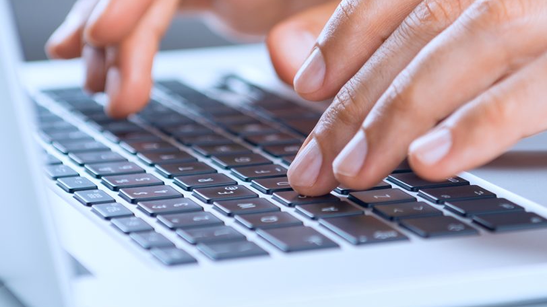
**Question:** Out of the black key at (363, 229) and point (116, 104), which is closer in?
**Answer:** the black key at (363, 229)

**Question:** Could you estimate how far the laptop keyboard at (238, 178) is from the camera? No need to be exact.
**Answer:** roughly 39 centimeters

**Question:** Estimate how far the laptop keyboard at (238, 178) lies from the black key at (363, 229) in the physical scene. No need to be exact.
**Answer:** roughly 6 centimeters

